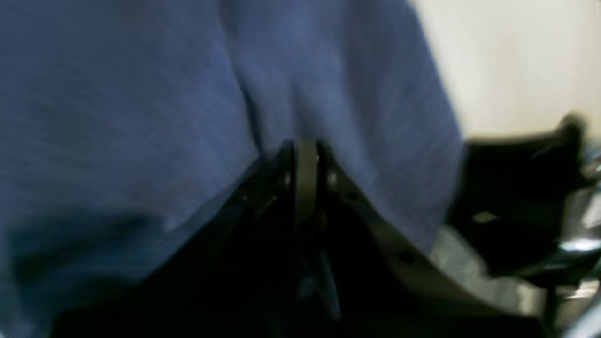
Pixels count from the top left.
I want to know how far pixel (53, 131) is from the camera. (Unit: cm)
10.3
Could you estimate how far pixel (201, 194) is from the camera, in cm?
12.1
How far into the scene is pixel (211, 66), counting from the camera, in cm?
12.7
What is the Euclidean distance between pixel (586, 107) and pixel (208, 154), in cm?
35.7
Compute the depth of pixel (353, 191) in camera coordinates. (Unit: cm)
8.6
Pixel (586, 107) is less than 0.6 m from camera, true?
Yes
